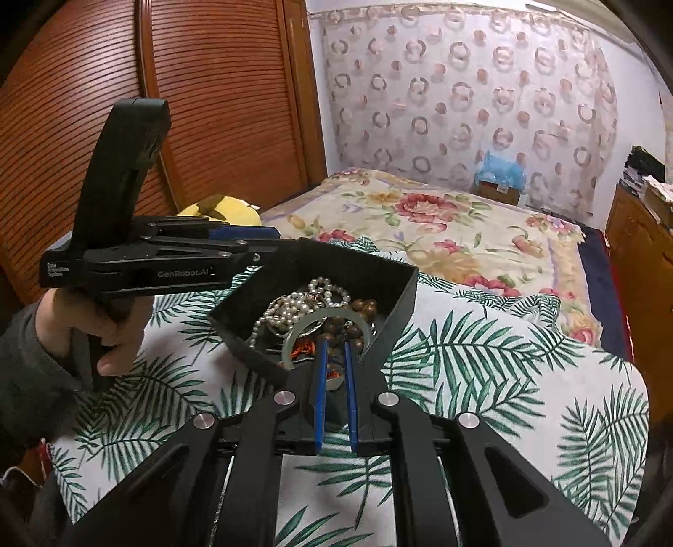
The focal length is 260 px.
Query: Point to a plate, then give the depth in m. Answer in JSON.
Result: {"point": null, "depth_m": null}
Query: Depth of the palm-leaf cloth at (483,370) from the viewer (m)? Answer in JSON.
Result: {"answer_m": 0.181}
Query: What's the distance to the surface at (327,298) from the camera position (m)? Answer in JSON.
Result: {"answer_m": 0.253}
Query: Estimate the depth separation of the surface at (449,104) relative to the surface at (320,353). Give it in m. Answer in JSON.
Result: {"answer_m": 1.272}
